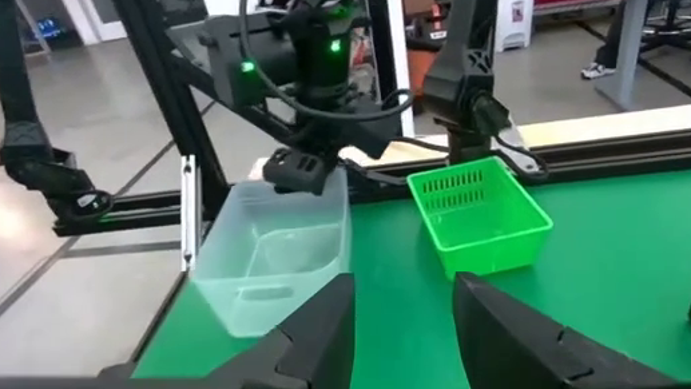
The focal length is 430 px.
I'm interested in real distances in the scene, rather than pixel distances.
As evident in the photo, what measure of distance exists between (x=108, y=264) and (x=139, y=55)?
202.9cm

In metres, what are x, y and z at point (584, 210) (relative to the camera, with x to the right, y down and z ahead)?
(0.279, 0.019, 0.492)

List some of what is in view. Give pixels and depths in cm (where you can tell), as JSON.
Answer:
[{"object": "green basket", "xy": [480, 215], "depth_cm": 51.8}, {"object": "clear basket", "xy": [267, 254]}]

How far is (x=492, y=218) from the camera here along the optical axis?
1.665 feet

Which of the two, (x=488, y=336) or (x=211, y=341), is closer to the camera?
(x=488, y=336)

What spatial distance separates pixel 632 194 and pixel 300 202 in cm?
40.4

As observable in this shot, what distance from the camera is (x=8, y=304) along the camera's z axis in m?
2.048

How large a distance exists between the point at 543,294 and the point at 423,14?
10.017ft

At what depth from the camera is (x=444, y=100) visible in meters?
0.506

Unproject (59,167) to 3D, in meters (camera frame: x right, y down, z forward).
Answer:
(-0.395, -0.036, 0.612)

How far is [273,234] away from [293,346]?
516 mm

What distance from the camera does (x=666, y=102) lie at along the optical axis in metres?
2.303

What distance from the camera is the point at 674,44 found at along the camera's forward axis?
281.1 centimetres

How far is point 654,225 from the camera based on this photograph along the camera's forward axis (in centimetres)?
44.7

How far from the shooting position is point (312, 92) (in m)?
0.417

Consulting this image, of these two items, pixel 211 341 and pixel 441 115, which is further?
pixel 441 115

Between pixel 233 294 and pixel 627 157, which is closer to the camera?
pixel 233 294

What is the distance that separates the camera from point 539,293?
403 millimetres
